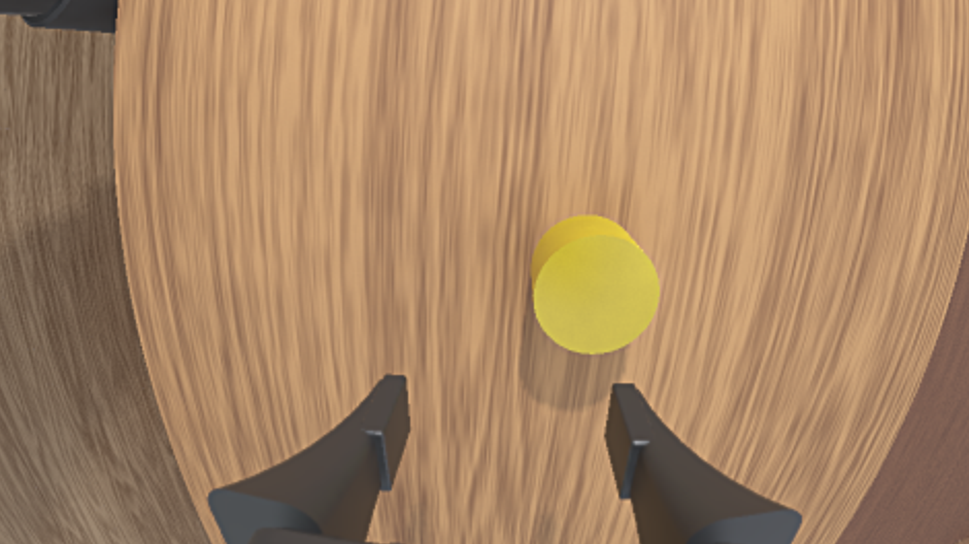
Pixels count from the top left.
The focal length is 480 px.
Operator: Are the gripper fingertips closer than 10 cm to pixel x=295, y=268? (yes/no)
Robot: no
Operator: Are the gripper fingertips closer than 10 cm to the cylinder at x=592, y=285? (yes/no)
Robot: yes
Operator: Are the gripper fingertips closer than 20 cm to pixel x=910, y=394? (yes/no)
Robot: no
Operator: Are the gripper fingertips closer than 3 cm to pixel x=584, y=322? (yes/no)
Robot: no
